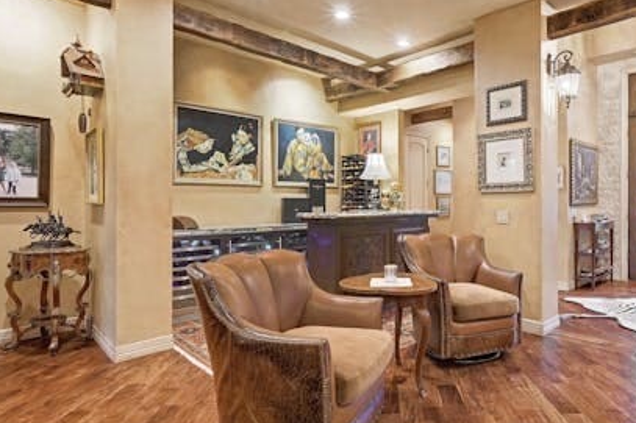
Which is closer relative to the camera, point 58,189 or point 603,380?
point 603,380

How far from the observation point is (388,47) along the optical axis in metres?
5.09

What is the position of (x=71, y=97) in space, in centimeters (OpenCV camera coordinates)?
(-226, -108, 432)

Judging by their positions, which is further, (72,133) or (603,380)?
(72,133)

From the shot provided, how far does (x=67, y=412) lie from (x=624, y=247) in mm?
6800

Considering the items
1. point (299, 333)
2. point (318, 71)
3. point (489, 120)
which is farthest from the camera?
point (318, 71)

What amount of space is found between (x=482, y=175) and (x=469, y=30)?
1.66 metres

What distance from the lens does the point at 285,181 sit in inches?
243

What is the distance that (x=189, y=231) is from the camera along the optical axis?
4.76 meters

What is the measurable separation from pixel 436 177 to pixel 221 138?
381 centimetres

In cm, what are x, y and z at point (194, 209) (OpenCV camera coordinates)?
(-146, -3, 546)

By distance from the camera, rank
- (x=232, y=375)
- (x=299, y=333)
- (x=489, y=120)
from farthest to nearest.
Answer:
(x=489, y=120) > (x=299, y=333) > (x=232, y=375)

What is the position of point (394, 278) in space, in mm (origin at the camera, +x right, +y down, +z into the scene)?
(554, 467, 2901)

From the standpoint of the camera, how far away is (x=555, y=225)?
12.6 feet

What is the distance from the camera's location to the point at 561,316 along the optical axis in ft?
13.7

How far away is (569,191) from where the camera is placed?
523 cm

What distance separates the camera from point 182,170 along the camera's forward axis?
5326mm

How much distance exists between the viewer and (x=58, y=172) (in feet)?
14.2

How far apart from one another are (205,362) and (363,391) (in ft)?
6.04

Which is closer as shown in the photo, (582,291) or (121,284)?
(121,284)

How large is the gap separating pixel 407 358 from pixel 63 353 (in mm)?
2780

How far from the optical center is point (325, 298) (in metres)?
2.69

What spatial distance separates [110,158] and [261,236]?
2.17 meters
